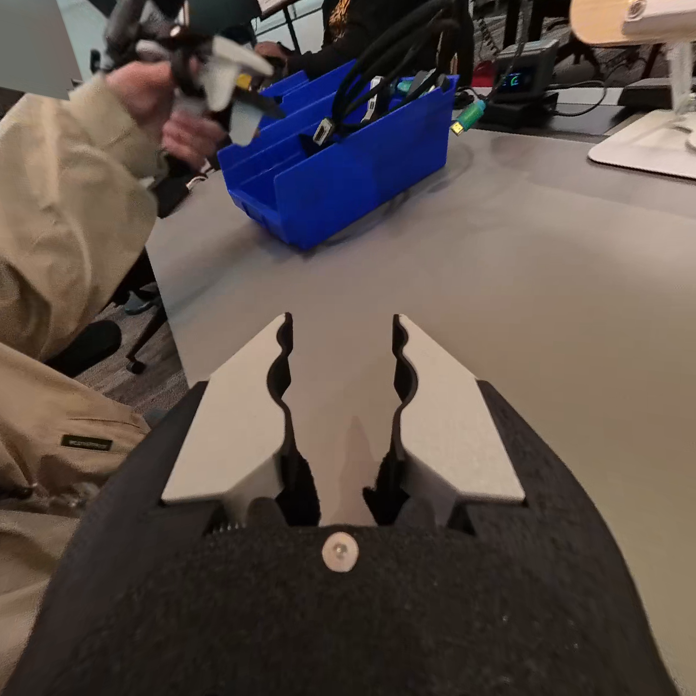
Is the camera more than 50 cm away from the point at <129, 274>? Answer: yes
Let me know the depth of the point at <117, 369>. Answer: 57.7 in
